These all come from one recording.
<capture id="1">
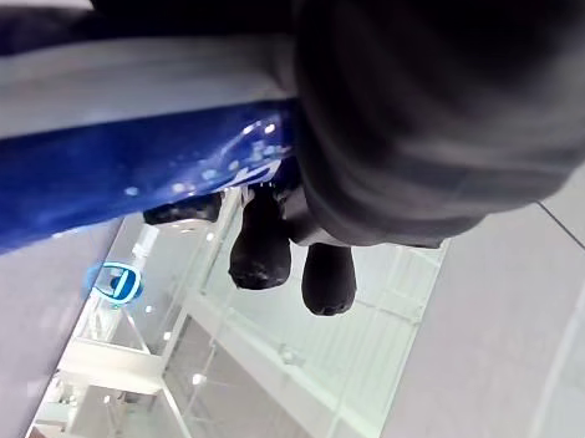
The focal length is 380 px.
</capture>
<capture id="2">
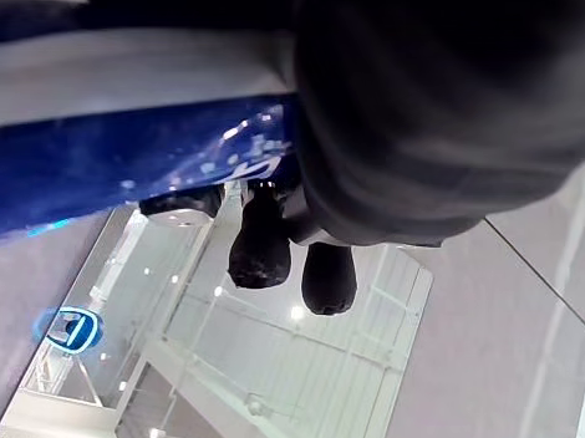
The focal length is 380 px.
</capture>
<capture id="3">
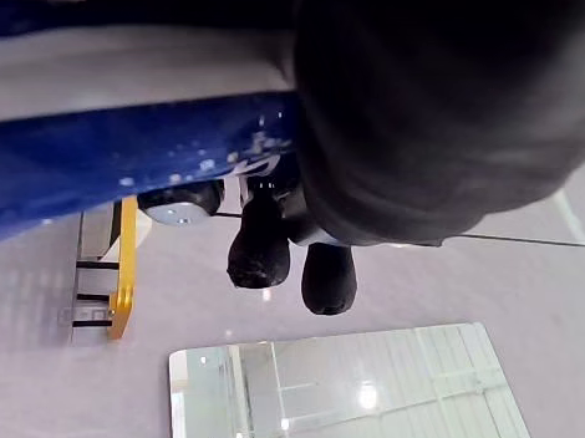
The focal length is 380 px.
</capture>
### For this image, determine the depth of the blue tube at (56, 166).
5.8 cm.

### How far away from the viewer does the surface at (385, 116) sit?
6.0 cm.

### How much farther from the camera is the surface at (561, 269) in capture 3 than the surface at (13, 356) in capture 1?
57.0 cm.

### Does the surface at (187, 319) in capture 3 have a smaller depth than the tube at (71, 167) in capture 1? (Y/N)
N.

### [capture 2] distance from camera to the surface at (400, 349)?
75.4 cm.

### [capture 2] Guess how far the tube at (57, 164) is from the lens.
6.3 cm.

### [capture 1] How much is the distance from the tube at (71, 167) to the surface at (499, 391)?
119.0 cm.

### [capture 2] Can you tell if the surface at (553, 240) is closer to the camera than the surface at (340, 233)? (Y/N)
N.

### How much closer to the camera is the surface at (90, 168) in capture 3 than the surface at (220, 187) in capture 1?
2.2 cm.

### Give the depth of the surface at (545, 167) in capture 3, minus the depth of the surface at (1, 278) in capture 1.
-34.2 cm.

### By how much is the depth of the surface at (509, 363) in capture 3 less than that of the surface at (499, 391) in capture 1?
29.1 cm.

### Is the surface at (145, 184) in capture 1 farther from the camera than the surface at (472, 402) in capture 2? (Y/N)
N.

